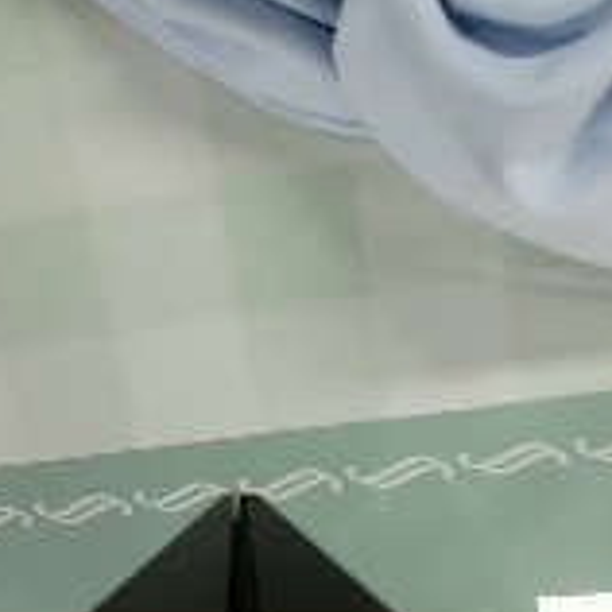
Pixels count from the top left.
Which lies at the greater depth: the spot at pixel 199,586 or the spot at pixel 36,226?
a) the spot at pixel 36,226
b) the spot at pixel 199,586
a
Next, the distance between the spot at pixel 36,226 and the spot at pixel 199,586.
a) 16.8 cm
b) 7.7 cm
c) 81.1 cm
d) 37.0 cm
a
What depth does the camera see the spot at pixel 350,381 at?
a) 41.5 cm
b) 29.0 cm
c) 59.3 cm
b
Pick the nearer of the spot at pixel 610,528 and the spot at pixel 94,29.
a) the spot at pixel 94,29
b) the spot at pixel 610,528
a
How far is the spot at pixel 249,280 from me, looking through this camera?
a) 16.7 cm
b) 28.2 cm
b
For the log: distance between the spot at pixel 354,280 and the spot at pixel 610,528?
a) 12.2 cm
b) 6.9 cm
a
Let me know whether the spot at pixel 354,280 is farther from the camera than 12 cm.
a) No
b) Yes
b
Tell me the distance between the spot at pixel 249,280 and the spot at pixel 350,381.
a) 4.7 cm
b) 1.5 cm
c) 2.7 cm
a
